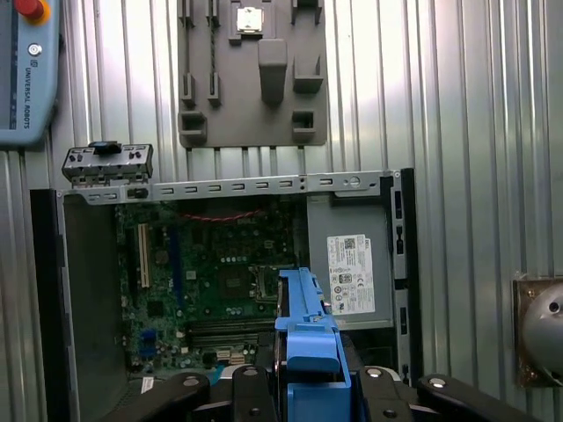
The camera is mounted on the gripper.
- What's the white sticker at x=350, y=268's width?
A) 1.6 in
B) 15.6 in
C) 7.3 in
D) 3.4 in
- A
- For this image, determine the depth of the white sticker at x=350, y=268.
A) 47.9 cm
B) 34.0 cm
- B
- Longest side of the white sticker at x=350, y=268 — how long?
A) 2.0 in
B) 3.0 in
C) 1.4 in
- B
